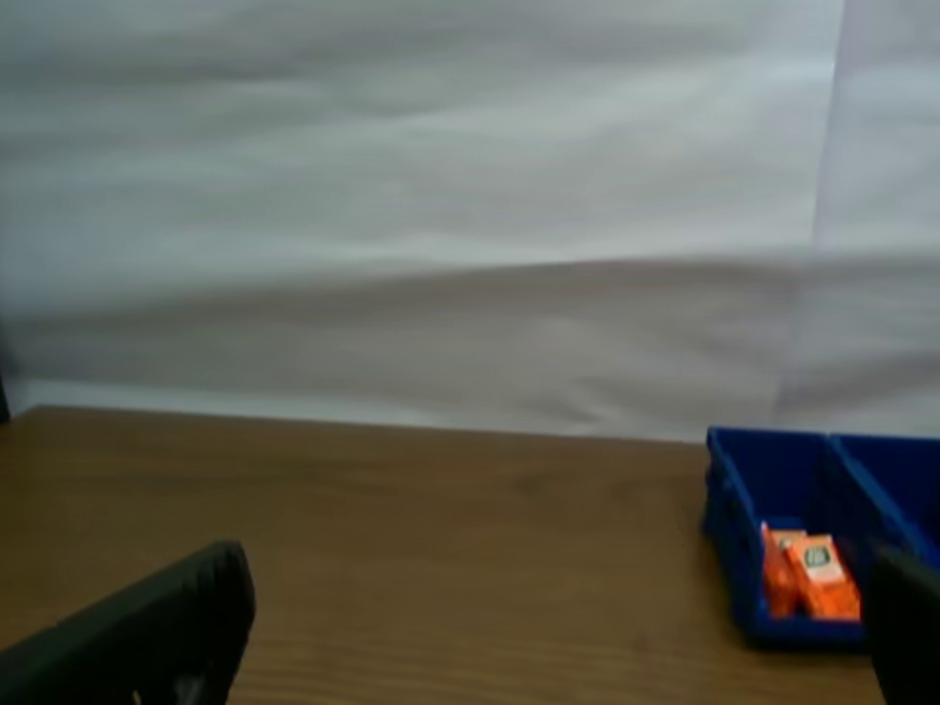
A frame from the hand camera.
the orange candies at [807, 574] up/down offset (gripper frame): Down by 25 cm.
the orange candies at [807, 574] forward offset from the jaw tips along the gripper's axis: 25 cm.
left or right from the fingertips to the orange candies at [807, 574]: Right.
